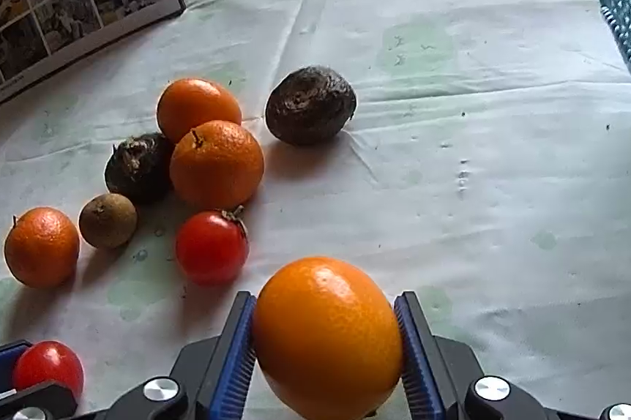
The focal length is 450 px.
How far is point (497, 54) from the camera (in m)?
0.222
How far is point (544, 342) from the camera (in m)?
0.119
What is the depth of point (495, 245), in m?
0.146
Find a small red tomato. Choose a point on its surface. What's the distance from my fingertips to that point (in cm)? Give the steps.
Where the fingertips would meet: at (326, 317), depth ≈ 12.9 cm
Small red tomato: at (211, 243), depth ≈ 15.5 cm
Ahead = object depth - fingertip depth = 15.5 - 12.9 = 2.6 cm
Right of the fingertips ≈ -4.0 cm
Down from the fingertips ≈ -1.9 cm
Total distance = √(ahead² + right² + down²) = √(2.6² + (-4.0)² + (-1.9)²) = 5.1 cm
